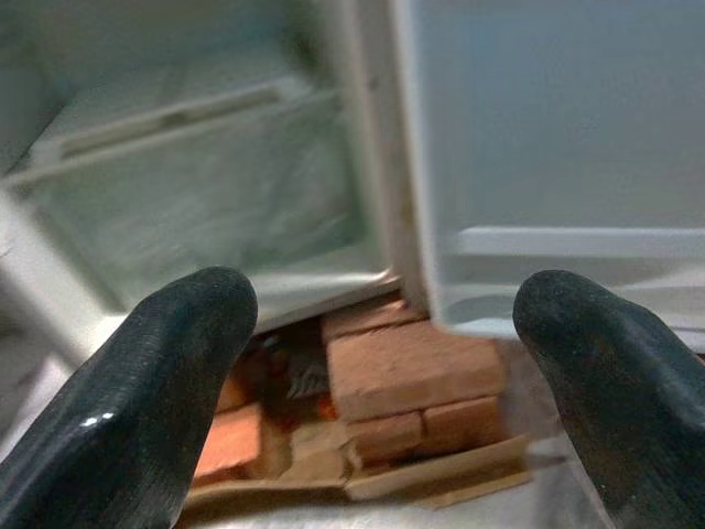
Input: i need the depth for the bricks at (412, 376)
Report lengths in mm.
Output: 529 mm.
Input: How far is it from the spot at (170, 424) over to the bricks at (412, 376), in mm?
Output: 485 mm.
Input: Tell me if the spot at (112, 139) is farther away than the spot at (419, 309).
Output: No.
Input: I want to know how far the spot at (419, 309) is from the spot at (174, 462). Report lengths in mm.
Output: 518 mm.
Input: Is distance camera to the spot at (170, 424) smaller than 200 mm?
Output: Yes.
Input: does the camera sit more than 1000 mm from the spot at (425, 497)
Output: No.
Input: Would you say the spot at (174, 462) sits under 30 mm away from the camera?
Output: No.
